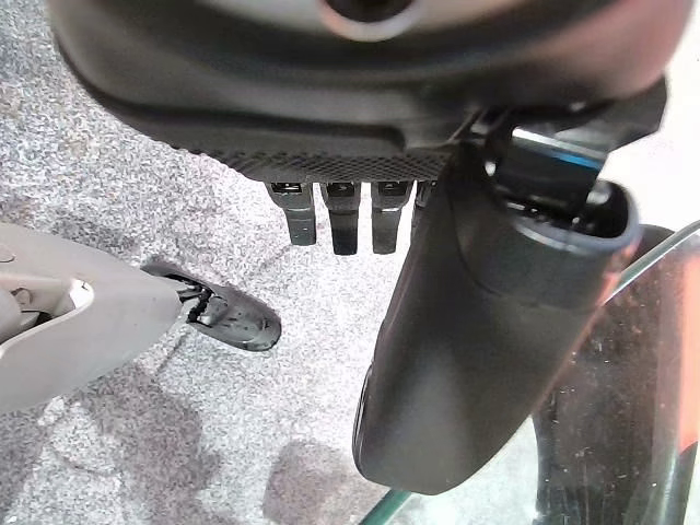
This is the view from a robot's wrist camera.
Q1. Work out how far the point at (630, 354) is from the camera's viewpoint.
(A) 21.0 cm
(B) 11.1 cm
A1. (A)

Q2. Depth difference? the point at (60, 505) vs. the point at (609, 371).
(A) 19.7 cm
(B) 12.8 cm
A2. (A)

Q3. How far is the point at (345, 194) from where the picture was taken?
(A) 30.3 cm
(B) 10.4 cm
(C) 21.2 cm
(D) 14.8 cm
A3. (D)

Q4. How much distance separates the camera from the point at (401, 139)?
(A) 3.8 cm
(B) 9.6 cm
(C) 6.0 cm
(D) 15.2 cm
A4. (C)

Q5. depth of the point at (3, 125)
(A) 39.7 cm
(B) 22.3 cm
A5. (A)

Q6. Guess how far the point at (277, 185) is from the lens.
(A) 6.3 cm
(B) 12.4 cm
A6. (B)

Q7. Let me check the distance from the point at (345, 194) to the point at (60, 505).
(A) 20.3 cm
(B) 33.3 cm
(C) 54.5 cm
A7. (C)

